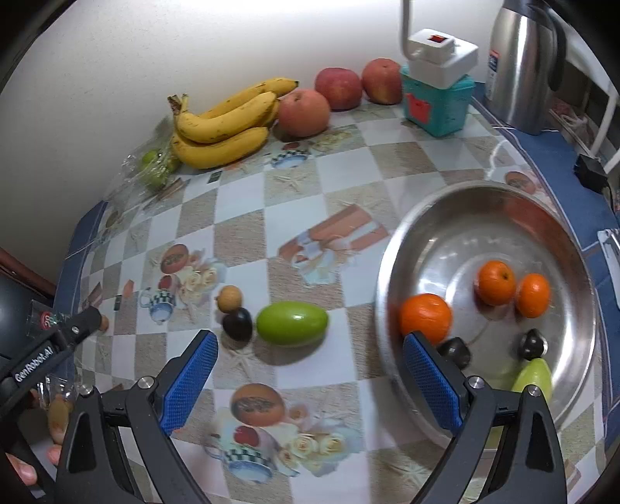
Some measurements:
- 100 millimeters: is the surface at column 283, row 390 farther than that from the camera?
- yes
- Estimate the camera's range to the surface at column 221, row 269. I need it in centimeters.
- 24 centimeters
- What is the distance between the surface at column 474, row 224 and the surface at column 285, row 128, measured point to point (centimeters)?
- 26 centimeters
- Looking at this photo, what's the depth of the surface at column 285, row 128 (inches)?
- 11 inches
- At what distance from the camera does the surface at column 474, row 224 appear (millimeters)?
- 187 millimeters
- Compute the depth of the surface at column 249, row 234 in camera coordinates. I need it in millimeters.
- 251 millimeters
